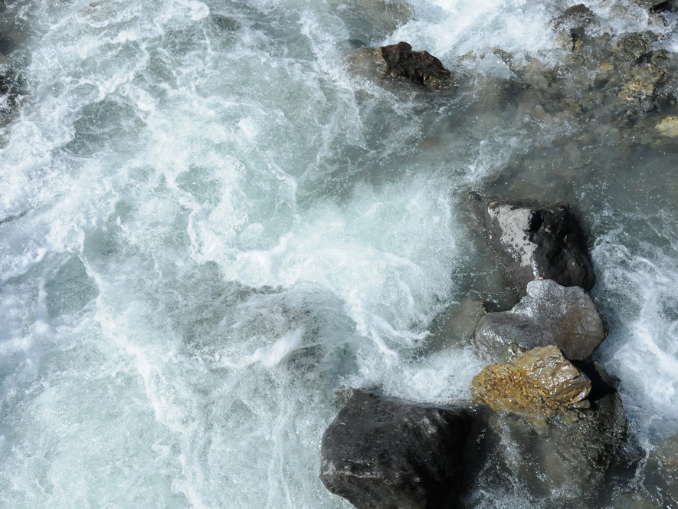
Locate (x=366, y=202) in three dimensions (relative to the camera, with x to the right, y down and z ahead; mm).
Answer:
(342, -643, 6905)

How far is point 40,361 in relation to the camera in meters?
5.85

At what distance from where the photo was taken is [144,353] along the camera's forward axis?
5800mm

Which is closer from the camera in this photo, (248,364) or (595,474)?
(595,474)

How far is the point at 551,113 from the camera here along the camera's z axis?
756cm

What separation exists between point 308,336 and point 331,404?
2.47 ft

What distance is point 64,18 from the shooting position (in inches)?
369

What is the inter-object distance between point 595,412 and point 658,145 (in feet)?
12.9

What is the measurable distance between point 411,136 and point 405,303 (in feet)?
8.41

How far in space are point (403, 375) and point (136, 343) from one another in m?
2.82

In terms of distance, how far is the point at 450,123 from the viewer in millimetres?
7576

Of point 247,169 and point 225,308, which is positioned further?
point 247,169

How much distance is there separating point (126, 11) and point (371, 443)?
8.29 m

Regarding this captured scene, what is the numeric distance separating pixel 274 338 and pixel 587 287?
3.37 meters

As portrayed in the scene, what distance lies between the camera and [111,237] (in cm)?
676

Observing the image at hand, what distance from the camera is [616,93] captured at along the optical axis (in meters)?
7.72

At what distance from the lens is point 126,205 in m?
6.99

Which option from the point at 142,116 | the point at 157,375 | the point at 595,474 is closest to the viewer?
the point at 595,474

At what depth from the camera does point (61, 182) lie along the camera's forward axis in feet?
23.6

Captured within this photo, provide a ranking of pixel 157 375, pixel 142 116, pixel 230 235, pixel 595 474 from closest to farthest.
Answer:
pixel 595 474 → pixel 157 375 → pixel 230 235 → pixel 142 116

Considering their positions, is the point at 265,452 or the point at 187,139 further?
the point at 187,139

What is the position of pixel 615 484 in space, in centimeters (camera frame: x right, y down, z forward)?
(236, 196, 475)

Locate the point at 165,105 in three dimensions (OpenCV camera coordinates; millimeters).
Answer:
(-2517, -2155, 8008)
